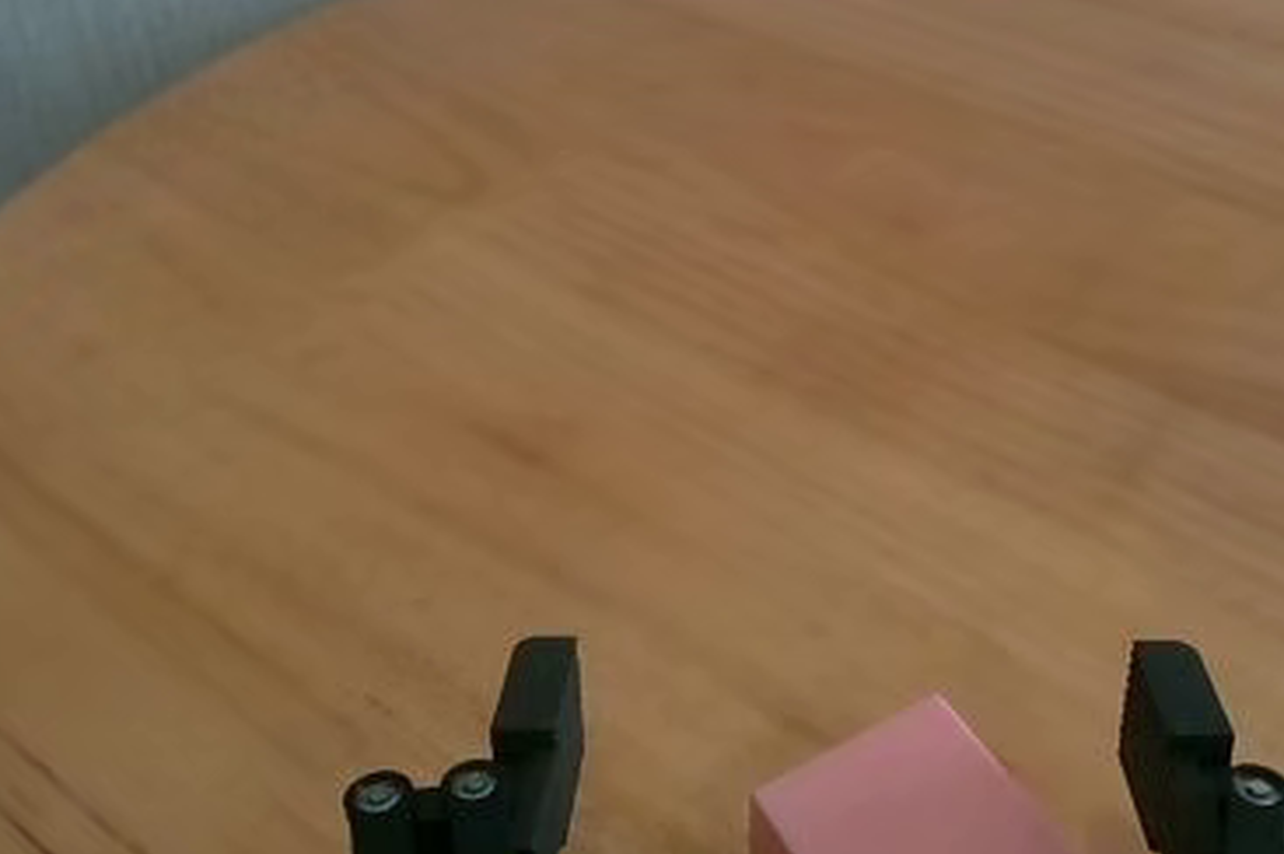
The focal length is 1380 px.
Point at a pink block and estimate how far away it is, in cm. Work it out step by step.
Location: (904, 834)
Edges: (754, 812), (1054, 827)
Apparent size = √((1054 - 754)² + (827 - 812)²) = 300 px
True size ≈ 3.7 cm
Depth = focal length · true size / apparent size = 1380 · 3.7 / 300 = 17.0 cm
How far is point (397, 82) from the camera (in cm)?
37.8
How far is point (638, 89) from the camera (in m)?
0.38
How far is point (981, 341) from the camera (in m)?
0.29
